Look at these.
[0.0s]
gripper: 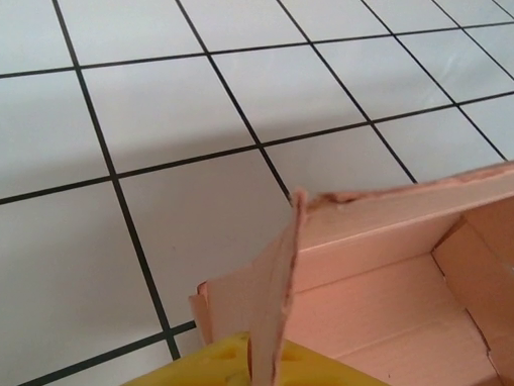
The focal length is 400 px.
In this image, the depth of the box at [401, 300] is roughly 221 mm.
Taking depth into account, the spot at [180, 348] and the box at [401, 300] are 123 mm apart.
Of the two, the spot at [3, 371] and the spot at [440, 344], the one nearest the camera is the spot at [3, 371].
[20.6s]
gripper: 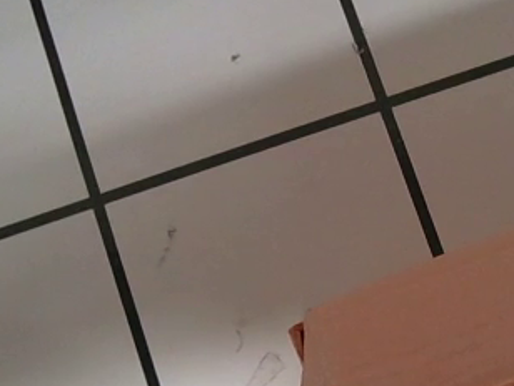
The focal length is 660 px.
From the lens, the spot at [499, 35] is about 221 mm away.
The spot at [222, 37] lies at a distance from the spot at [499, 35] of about 93 mm.
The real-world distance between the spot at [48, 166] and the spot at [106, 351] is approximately 64 mm.
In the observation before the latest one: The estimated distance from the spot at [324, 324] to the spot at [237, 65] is 214 mm.
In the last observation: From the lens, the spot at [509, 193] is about 210 mm away.
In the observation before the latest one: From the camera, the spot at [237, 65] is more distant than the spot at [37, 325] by 143 mm.
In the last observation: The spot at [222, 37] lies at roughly 229 mm from the camera.
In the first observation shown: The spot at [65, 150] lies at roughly 241 mm from the camera.
